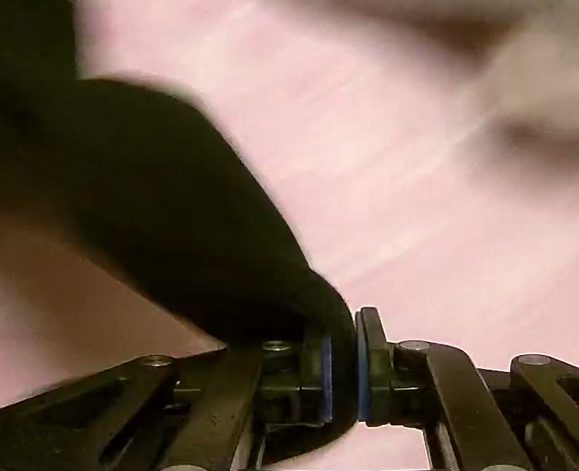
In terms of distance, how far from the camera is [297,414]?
0.297ft

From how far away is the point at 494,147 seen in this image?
39.0 centimetres

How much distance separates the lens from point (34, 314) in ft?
0.800

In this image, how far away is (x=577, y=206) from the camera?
39.1cm

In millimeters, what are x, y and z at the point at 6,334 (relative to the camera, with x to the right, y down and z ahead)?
(-140, 50, 234)

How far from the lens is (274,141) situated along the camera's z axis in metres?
0.341

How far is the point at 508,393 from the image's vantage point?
0.267 feet

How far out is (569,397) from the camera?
0.233 ft

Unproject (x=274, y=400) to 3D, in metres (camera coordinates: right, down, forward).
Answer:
(-0.003, 0.028, 0.088)

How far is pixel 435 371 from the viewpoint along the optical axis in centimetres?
8.5

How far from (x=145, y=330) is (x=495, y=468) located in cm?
22.3

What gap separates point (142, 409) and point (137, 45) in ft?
1.034

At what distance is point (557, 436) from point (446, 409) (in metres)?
0.017

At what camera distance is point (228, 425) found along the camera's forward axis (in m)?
0.070

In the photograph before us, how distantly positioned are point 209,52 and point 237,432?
0.335 meters

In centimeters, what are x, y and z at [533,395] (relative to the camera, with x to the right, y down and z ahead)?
(3.7, 2.6, 7.5)
